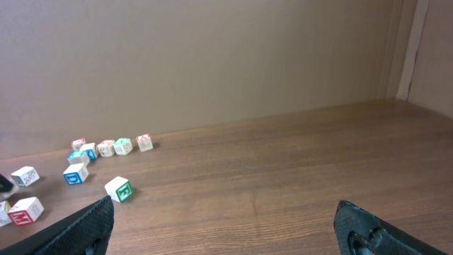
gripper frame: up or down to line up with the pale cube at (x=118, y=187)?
In the gripper's own frame, pointing straight at the pale cube at (x=118, y=187) requires the gripper to move down.

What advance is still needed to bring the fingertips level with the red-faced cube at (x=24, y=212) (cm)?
20.5 centimetres.

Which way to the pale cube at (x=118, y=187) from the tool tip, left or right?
I'd say left.

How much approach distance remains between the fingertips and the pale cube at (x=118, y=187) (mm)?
Something like 237 millimetres.

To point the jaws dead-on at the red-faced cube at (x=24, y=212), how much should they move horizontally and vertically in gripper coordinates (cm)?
It's 32.7 centimetres left and 21.0 centimetres down in the gripper's frame.

